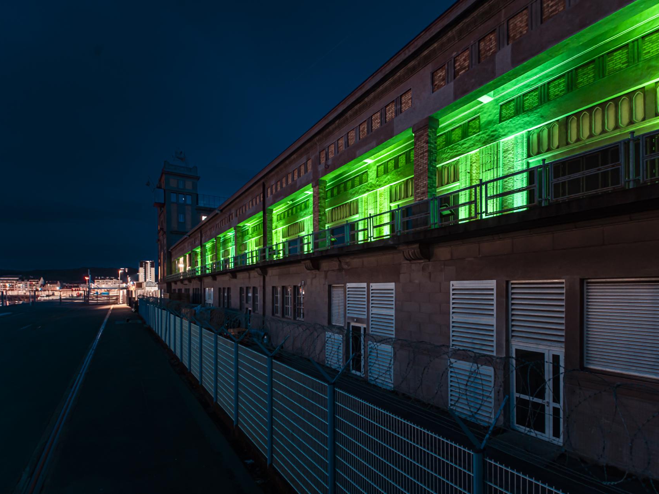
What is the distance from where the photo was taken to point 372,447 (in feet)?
14.5

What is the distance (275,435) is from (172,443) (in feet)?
10.7

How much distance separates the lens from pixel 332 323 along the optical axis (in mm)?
17439

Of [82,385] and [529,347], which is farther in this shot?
[82,385]

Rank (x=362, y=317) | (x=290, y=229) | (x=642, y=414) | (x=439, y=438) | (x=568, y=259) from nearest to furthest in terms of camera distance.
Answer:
(x=439, y=438) < (x=642, y=414) < (x=568, y=259) < (x=362, y=317) < (x=290, y=229)

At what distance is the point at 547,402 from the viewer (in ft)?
27.0

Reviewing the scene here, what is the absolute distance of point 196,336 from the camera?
41.4 feet

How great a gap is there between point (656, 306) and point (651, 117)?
493 centimetres

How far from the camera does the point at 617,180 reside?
930 centimetres

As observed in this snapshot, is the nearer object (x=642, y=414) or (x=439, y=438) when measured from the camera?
(x=439, y=438)

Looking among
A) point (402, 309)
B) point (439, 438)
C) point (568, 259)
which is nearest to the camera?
point (439, 438)

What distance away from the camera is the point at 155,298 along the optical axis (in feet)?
134

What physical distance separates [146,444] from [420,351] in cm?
780

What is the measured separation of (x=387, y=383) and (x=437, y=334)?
9.74 ft

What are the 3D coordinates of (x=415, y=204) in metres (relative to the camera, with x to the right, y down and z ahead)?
(2.99, -1.46, 12.59)

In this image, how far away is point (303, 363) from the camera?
23.0 feet

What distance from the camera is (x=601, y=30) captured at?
28.9 feet

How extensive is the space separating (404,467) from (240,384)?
5486 mm

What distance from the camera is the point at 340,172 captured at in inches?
785

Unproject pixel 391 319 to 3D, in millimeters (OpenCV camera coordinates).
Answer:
(2277, 2652, 13366)

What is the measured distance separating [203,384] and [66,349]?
15460 mm

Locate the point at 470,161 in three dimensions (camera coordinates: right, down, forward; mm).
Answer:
(5255, -3184, 13470)

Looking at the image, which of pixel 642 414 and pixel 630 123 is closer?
pixel 642 414
